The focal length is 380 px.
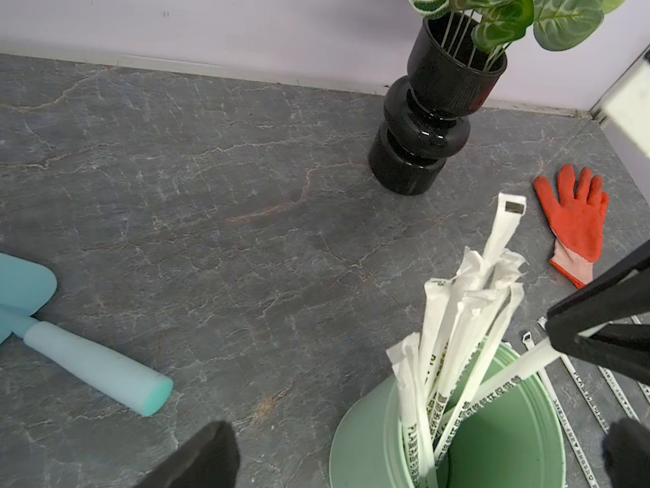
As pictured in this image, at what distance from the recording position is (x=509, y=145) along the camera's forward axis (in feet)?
1.870

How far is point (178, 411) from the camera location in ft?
1.076

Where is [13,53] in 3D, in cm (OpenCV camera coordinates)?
(-30.5, -18.3, 46.7)

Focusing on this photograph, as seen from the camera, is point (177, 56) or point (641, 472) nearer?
point (641, 472)

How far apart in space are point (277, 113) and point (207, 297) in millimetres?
231

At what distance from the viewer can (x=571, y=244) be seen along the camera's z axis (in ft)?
1.564

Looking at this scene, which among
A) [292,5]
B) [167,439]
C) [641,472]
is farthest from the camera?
[292,5]

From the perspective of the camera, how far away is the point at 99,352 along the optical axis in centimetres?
31.6

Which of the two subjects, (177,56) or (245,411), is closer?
(245,411)

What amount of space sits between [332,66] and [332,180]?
179 millimetres

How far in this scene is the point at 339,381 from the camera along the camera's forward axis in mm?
355

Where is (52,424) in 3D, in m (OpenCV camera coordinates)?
(-0.176, 0.112, 0.314)

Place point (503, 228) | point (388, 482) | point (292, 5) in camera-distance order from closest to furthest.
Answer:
point (503, 228) → point (388, 482) → point (292, 5)

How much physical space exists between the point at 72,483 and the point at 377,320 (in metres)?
0.241

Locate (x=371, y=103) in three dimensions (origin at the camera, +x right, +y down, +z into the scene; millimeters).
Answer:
(69, -188, 540)

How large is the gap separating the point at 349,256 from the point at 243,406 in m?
0.163

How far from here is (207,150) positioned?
0.445 metres

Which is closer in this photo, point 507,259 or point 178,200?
point 507,259

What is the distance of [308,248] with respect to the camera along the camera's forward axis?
0.413 meters

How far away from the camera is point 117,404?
32.5 cm

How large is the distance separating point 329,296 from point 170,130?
0.775 feet

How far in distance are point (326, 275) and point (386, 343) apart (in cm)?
8.8

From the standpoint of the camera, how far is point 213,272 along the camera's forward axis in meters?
0.383
